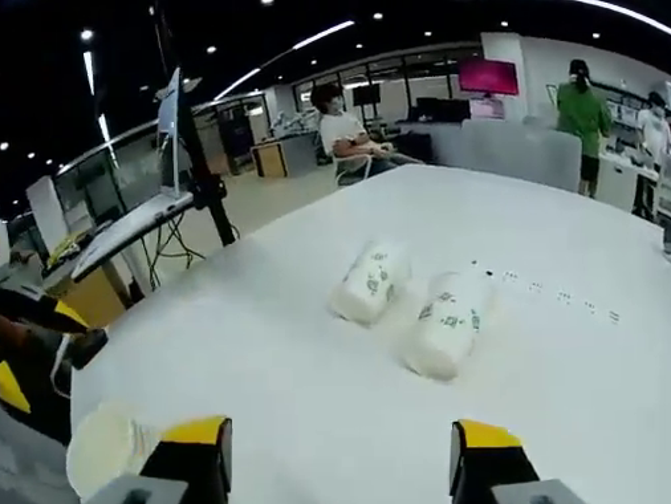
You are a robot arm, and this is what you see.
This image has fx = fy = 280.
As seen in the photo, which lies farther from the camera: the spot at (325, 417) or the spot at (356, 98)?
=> The spot at (356, 98).
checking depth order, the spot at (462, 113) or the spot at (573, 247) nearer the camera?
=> The spot at (573, 247).
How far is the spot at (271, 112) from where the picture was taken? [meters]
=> 5.5 m.
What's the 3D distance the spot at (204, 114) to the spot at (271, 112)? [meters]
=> 1.5 m.
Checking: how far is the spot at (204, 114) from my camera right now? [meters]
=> 5.0 m.
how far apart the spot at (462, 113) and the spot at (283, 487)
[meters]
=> 4.4 m.
